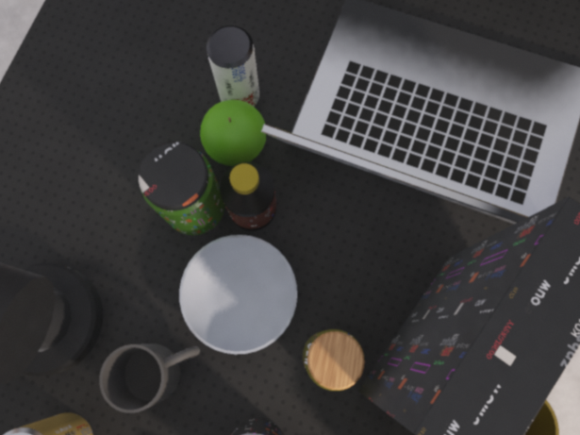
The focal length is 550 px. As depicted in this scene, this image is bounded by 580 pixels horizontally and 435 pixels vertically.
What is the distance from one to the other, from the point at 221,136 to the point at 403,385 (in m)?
0.345

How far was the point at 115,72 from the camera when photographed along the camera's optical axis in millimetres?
746

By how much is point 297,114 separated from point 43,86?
0.355m

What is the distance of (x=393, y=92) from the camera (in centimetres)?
72.5

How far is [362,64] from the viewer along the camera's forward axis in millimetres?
735

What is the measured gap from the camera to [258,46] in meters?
0.754

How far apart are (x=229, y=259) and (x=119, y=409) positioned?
0.698ft

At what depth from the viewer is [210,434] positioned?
0.647 m

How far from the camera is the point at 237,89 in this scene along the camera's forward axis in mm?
658

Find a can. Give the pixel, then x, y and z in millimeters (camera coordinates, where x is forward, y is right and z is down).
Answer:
(234, 64), at (604, -62, -169)

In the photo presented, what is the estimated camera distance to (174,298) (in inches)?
26.79

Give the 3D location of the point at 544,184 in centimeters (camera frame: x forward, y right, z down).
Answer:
(70.0, 31.4, -4.1)

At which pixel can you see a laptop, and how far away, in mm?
(441, 111), 720 mm

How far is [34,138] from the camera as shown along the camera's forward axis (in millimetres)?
726

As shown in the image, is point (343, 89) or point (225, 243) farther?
point (343, 89)

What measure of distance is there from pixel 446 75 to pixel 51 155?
536mm

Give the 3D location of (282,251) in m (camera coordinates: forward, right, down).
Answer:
(0.694, -0.010, 0.043)

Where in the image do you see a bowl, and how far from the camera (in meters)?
(238, 294), 0.678 meters
